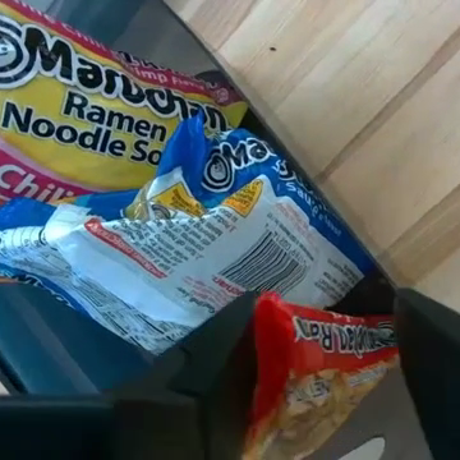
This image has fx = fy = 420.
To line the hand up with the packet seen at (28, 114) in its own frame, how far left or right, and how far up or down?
Left: 0.096 m, then up: 0.046 m.

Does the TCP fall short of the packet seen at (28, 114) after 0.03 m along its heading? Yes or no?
Yes.

